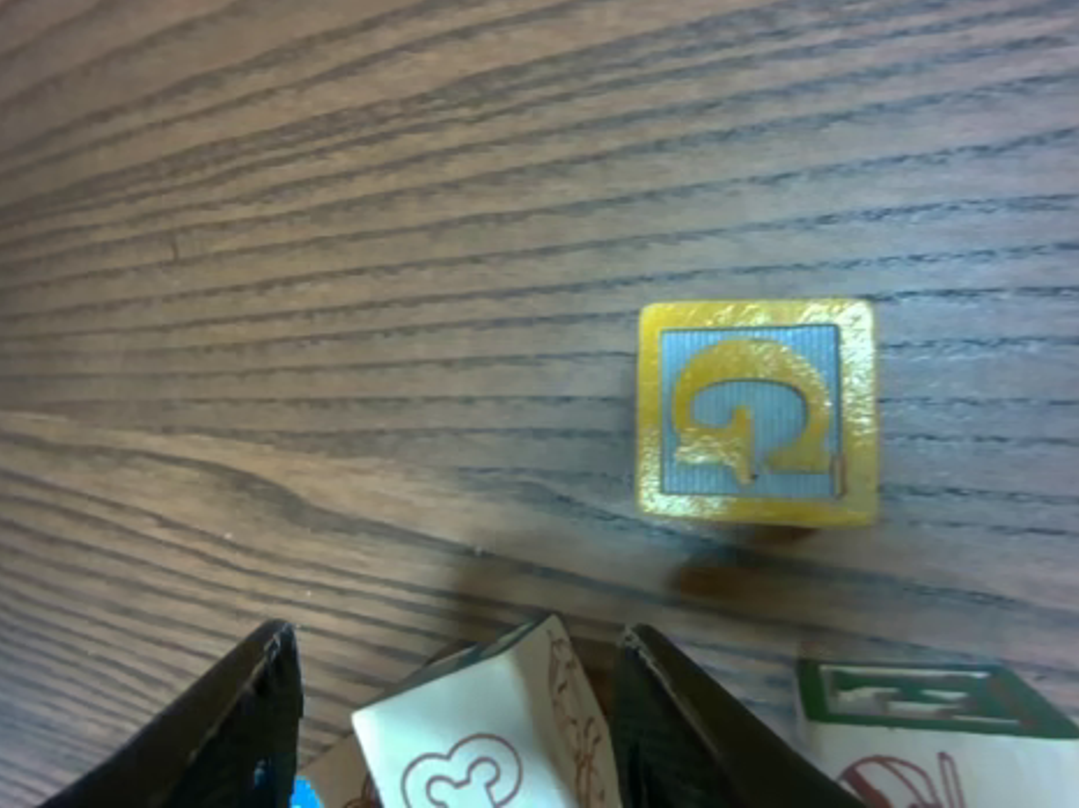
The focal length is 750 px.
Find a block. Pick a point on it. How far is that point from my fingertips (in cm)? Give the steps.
Where the fingertips would meet: at (450, 663), depth ≈ 9.5 cm
Block: at (760, 429), depth ≈ 9.7 cm
Forward = object depth - fingertip depth = 9.7 - 9.5 = 0.2 cm
Right of the fingertips ≈ 4.0 cm
Down from the fingertips ≈ -2.9 cm
Straight-line distance = √(forward² + right² + down²) = √(0.2² + 4.0² + (-2.9)²) = 4.9 cm
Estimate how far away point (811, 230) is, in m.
0.124
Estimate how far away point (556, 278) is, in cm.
14.0
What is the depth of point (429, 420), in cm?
14.8
